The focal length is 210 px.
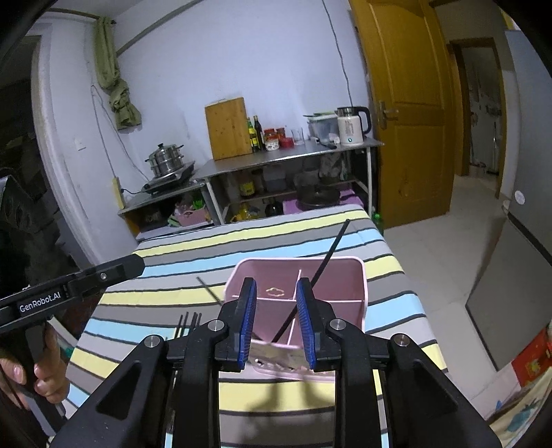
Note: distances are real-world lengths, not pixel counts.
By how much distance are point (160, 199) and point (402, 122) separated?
167.5 cm

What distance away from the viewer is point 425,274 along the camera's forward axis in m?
1.093

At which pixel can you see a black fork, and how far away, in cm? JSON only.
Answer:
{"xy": [193, 321], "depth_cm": 35.3}

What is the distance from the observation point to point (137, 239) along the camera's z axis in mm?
1383

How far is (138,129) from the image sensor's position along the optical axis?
137.3cm

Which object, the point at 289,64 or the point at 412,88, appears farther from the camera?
the point at 289,64

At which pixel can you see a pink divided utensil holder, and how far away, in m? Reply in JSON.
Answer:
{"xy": [331, 276], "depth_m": 0.237}

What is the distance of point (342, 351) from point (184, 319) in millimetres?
378

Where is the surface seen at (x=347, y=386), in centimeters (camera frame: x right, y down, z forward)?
(2.2, 4.7, 4.8)

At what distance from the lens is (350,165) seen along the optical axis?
152.9 centimetres

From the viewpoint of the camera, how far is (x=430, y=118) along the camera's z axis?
3.506ft

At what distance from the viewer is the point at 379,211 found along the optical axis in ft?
4.842

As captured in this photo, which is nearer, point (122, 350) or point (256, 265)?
point (256, 265)

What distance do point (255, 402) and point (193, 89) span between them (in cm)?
178.3

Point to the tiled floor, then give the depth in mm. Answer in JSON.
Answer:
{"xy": [449, 248], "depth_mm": 1188}

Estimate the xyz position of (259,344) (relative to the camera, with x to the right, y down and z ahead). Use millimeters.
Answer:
(-14, 113, 191)

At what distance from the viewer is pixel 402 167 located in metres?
1.274

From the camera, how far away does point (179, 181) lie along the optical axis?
125.8 centimetres

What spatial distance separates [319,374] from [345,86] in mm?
1745

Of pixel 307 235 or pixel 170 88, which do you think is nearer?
pixel 307 235
